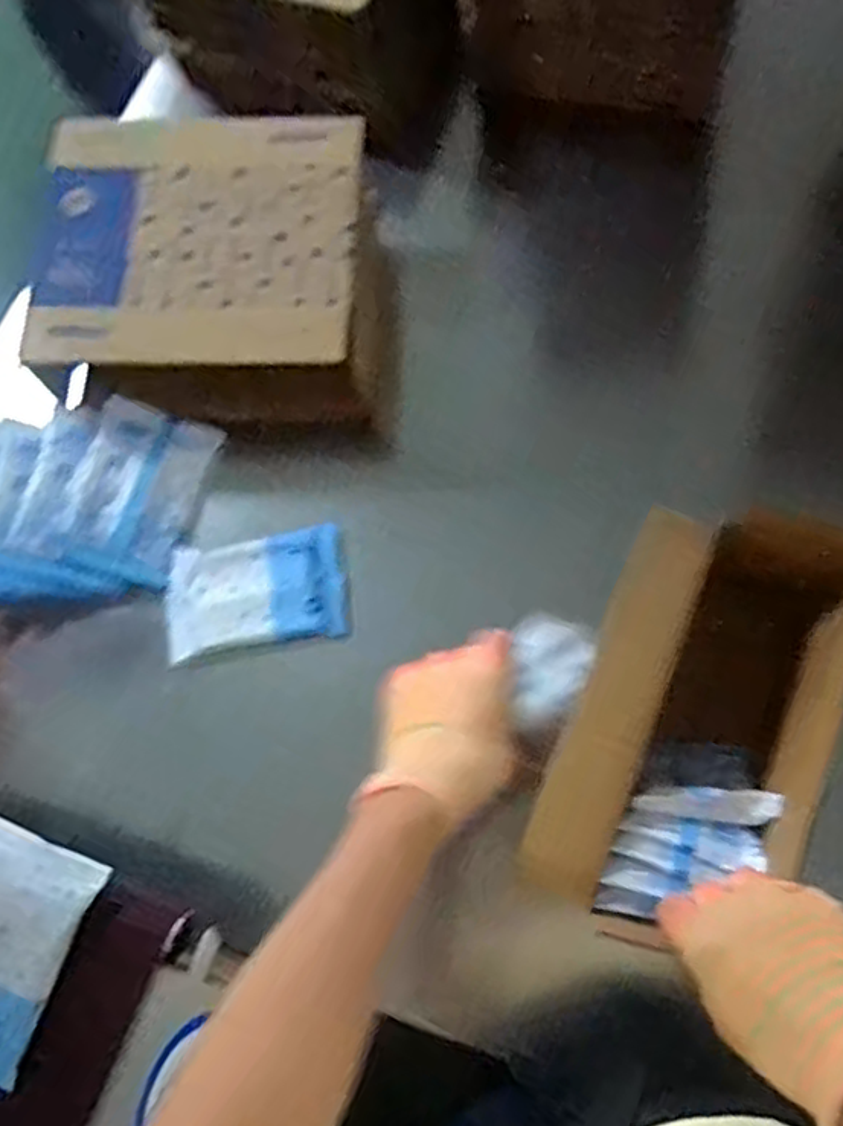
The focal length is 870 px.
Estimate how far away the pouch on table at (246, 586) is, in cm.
66.4
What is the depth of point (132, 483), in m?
0.669
